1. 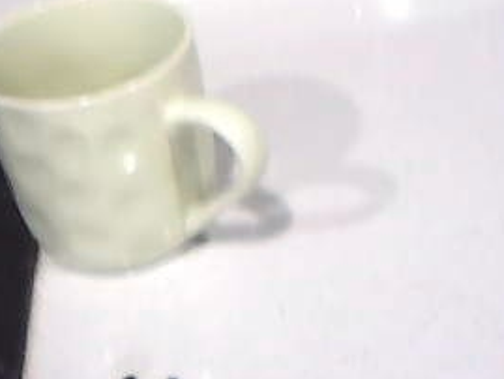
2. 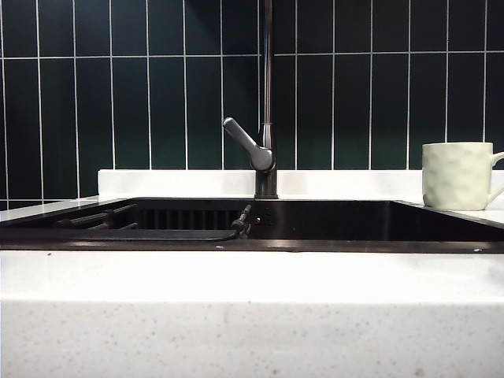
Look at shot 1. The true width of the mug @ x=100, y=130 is 0.086m.
